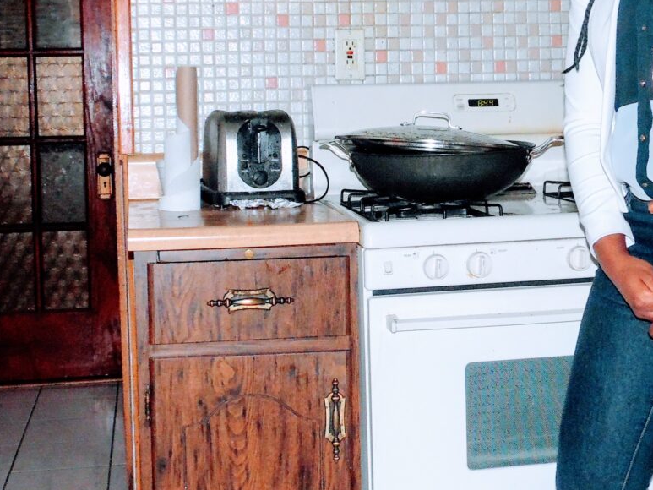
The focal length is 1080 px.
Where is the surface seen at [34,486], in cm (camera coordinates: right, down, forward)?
(-84, 69, 322)

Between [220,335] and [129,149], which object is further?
[129,149]

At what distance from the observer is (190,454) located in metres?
1.97

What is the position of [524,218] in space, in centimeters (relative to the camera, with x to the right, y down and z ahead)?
(36, -5, 194)

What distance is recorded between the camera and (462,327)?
1.92 m

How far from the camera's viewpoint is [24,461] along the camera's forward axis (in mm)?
3437

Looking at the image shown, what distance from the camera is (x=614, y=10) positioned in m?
1.45

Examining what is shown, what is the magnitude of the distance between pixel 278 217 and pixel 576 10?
0.73 meters

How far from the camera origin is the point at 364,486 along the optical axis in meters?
2.00

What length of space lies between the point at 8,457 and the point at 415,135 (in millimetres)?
1953

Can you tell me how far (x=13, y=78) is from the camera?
418cm

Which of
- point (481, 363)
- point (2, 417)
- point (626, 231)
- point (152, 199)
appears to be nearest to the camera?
point (626, 231)

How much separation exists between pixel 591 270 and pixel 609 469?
0.52 meters

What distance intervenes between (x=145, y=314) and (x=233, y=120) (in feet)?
1.63

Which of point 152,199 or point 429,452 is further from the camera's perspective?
point 152,199

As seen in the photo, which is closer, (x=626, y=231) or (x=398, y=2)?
(x=626, y=231)

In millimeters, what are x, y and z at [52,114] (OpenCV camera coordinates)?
(-1062, -511, 4217)

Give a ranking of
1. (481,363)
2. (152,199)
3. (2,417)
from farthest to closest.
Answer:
(2,417)
(152,199)
(481,363)

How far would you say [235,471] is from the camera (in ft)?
6.50

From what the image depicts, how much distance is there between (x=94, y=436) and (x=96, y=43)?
1.50 m

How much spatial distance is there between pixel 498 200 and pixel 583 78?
723 millimetres

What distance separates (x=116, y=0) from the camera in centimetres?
247

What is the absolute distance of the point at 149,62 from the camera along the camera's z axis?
254 centimetres
